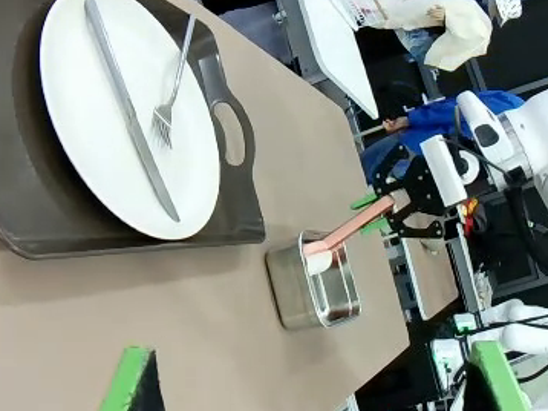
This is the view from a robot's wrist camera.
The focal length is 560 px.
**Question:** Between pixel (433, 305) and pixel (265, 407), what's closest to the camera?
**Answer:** Pixel (265, 407).

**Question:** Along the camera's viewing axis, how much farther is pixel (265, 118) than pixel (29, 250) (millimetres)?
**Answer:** 495 mm.

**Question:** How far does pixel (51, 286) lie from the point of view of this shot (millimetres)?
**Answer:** 377 mm.

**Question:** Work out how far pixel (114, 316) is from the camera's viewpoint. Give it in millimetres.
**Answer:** 427 mm.

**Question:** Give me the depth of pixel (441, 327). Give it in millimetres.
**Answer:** 2253 mm.

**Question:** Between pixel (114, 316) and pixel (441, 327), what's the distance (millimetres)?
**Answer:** 2054 mm.

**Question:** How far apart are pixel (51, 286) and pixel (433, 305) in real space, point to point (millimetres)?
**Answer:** 2153 mm.

